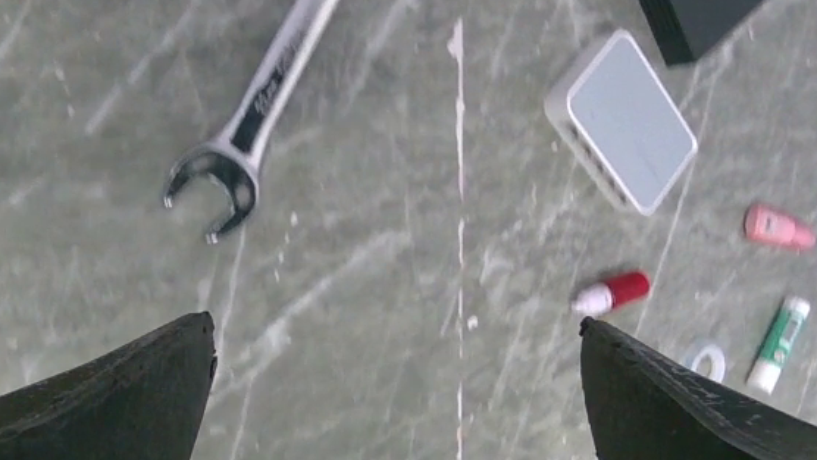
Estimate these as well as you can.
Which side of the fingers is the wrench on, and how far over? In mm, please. Something like 88 millimeters left.
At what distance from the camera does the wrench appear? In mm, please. The camera is 301 millimeters from the wrench.
